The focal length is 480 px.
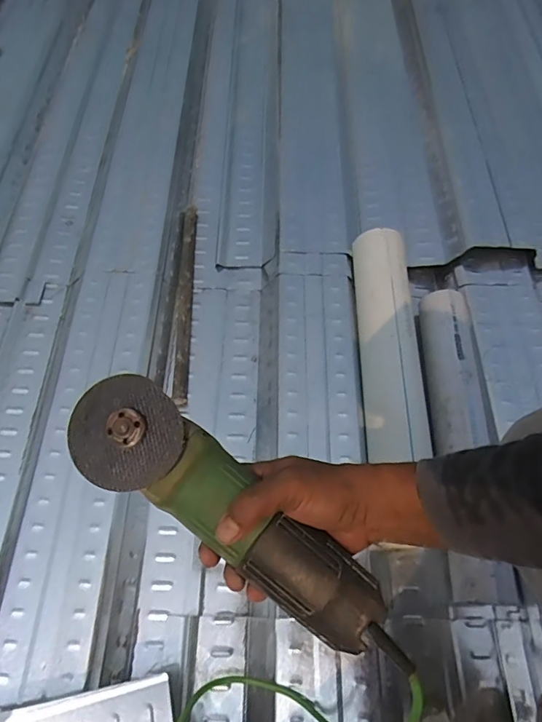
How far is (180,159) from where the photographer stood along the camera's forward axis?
1.017 meters

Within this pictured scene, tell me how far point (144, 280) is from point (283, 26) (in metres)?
0.908

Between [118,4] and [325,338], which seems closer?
[325,338]

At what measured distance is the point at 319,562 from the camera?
1.109 ft

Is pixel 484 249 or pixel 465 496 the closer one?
pixel 465 496

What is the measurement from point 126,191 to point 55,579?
0.709 meters

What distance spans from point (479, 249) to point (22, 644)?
88.2cm

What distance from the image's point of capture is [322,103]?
1062mm

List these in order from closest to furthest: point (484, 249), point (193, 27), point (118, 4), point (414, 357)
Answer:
1. point (414, 357)
2. point (484, 249)
3. point (193, 27)
4. point (118, 4)

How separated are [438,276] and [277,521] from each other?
665mm

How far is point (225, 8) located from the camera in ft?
4.287

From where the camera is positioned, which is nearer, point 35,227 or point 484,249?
point 484,249

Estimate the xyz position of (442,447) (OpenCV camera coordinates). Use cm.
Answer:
(24.1, 12.2, 67.3)

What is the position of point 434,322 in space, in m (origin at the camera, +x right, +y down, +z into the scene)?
(0.262, -0.061, 0.769)

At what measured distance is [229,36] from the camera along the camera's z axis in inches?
49.57

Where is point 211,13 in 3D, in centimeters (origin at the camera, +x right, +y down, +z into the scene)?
(-15.7, -92.0, 126.8)

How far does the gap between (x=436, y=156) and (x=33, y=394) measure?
89.5 cm

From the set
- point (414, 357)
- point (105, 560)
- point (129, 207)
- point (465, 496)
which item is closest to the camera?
point (465, 496)

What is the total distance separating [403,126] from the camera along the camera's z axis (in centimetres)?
109.8

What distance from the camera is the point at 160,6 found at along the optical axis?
4.301 feet

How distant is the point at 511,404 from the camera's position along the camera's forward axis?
0.723 metres

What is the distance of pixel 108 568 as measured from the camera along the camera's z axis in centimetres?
61.0

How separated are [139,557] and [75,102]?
104.2 cm
